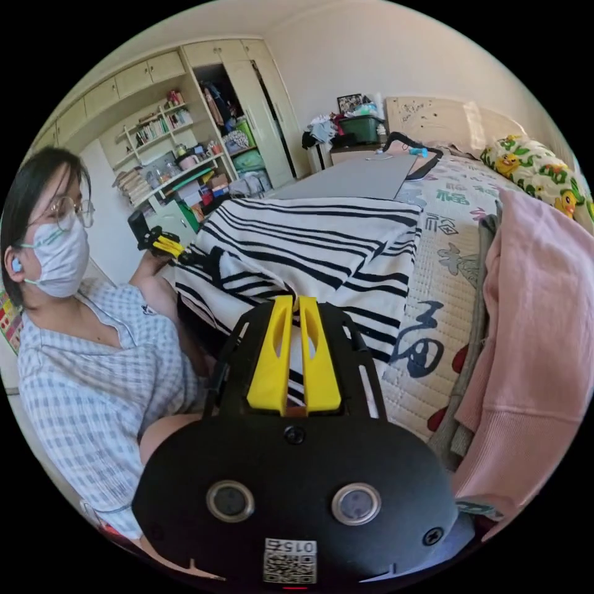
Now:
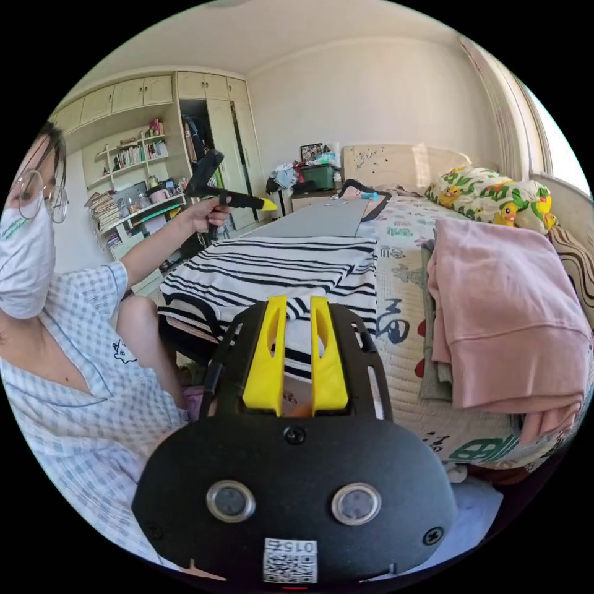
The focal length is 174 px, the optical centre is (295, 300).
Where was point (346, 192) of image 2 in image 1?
[392, 146]
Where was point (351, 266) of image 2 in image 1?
[381, 244]
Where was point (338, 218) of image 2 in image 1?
[378, 174]
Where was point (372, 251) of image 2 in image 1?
[415, 223]
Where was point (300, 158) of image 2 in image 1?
[338, 110]
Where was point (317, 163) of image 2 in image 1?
[357, 114]
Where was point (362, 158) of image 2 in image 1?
[408, 111]
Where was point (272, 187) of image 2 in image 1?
[309, 142]
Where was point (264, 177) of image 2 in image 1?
[300, 132]
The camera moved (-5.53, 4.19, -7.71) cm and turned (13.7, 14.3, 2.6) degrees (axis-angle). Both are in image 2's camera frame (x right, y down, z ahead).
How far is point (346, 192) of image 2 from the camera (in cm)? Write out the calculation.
Match in image 1: (392, 146)
Lens distortion: too large to triangulate
Depth by eye ~ 159.2 cm
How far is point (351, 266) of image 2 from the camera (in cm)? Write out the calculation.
Match in image 1: (381, 244)
Lens distortion: too large to triangulate
Depth by eye ~ 32.5 cm
